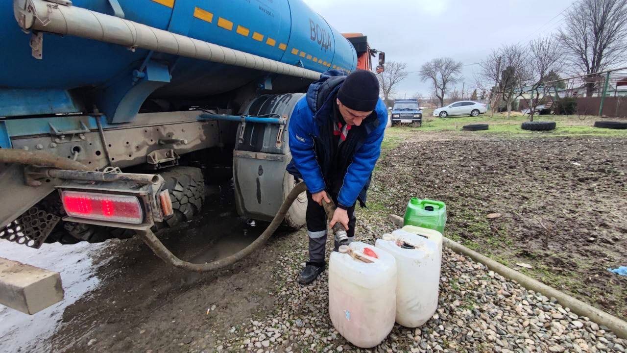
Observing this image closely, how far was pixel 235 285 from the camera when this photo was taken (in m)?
2.34

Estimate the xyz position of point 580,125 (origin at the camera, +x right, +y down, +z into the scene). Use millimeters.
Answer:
(9820, -1867, 10875)

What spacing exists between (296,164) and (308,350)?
45.6 inches

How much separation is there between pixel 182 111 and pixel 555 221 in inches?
156

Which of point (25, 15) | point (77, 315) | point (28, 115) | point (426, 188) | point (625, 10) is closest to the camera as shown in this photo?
point (25, 15)

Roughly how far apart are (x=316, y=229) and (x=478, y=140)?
323 inches

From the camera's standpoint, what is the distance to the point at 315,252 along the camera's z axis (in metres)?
2.35

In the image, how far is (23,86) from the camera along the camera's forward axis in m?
1.57

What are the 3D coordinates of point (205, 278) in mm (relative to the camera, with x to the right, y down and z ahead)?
(-895, 846, 2459)

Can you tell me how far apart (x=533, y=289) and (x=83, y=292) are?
3388 mm

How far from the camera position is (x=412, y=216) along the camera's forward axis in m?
2.46

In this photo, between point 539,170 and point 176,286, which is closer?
point 176,286

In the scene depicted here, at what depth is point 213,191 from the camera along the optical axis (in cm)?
440

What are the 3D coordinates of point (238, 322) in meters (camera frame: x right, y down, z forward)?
(-0.49, 0.96, 1.95)

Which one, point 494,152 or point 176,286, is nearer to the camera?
point 176,286

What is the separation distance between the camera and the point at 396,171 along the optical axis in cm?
572

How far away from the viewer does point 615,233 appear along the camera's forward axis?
2.86 m

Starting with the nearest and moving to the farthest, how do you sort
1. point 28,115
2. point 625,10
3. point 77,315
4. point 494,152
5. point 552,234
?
point 28,115
point 77,315
point 552,234
point 494,152
point 625,10

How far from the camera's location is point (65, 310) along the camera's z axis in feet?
7.05

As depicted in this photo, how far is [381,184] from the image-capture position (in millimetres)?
4918

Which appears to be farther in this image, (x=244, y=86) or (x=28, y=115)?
(x=244, y=86)

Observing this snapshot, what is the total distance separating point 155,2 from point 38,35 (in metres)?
0.64

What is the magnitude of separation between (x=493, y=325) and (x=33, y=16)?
2.77 metres
